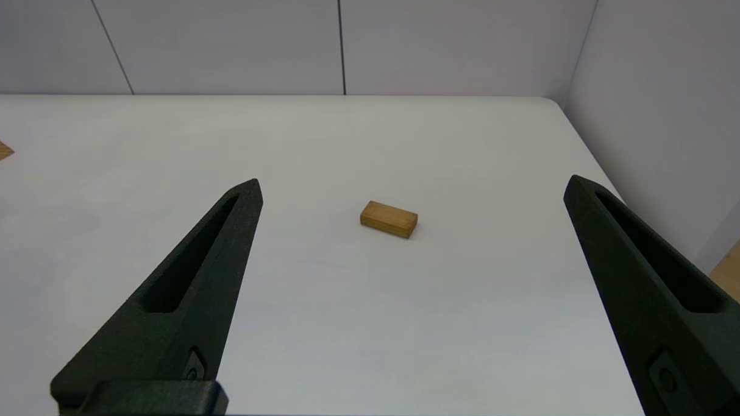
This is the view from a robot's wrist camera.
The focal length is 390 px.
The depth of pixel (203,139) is 24 in.
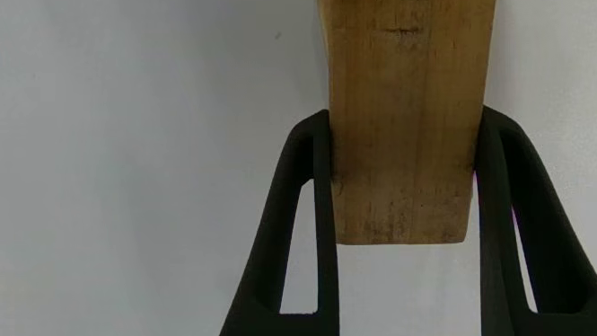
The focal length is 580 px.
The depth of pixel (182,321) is 9 in.
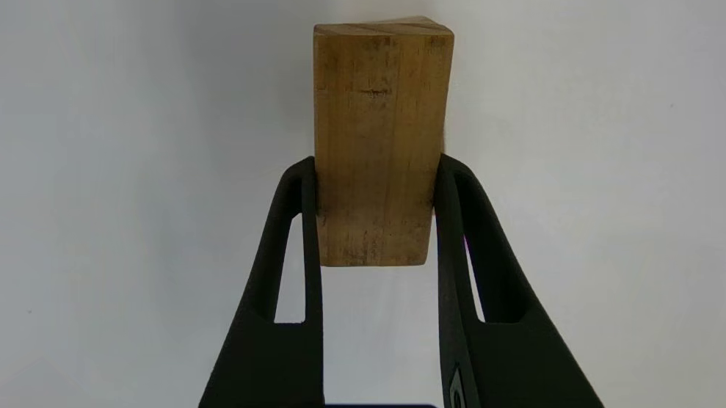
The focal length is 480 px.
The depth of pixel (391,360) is 10 in.
